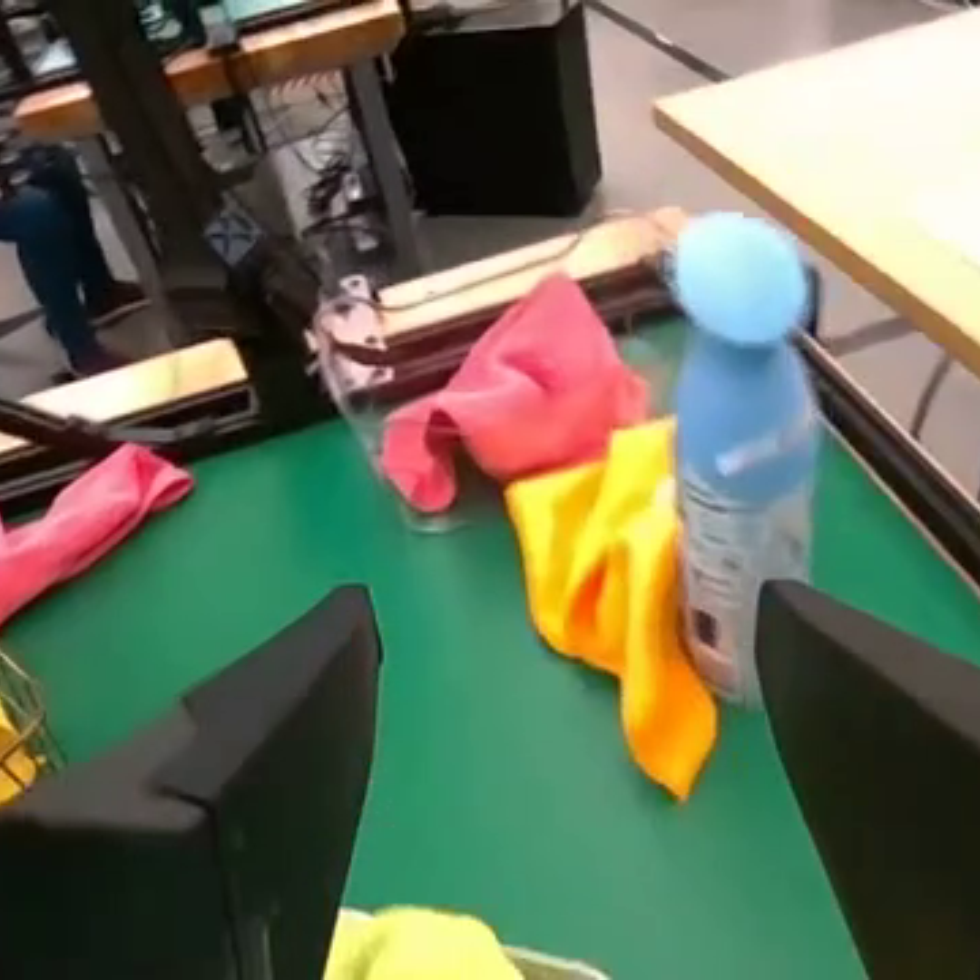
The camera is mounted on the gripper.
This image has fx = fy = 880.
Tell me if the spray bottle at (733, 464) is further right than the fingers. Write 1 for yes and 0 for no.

1

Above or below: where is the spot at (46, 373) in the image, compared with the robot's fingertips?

above

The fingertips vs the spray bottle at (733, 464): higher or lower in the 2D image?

lower

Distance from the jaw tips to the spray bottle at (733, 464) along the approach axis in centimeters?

around 24.3 centimeters

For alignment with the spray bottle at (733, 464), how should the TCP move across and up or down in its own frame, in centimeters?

right: 9.2 centimeters, then down: 6.0 centimeters

